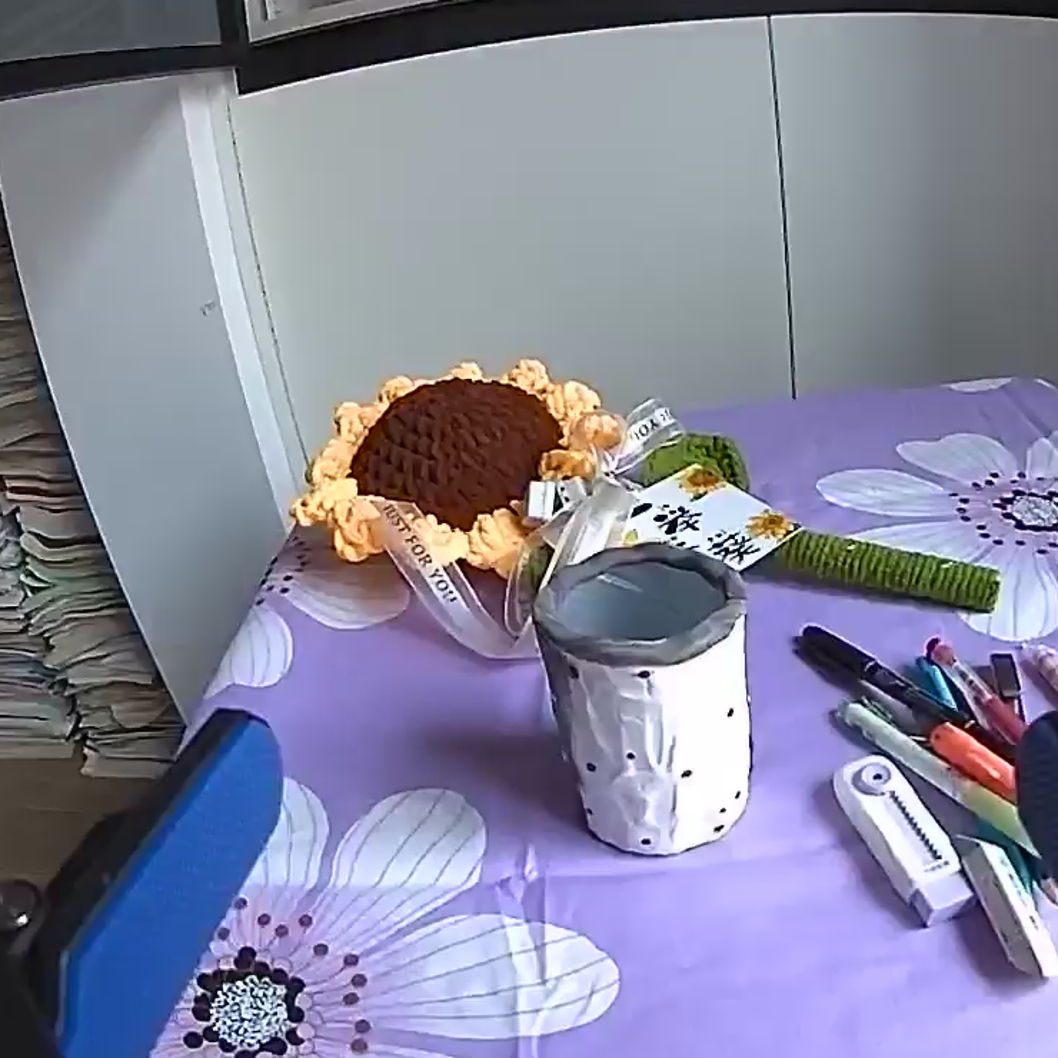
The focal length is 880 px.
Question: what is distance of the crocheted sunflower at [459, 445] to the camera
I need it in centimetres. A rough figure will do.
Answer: Approximately 49 cm.

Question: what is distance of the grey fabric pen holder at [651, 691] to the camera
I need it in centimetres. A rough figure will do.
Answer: Approximately 27 cm.

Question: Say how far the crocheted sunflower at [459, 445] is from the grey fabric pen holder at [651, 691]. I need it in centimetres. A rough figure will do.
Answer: Roughly 26 cm in a straight line.

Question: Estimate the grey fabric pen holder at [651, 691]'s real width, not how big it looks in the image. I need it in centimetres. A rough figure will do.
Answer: Something like 7 cm.

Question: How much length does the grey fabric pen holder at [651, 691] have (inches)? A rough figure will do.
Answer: Around 5 in long.

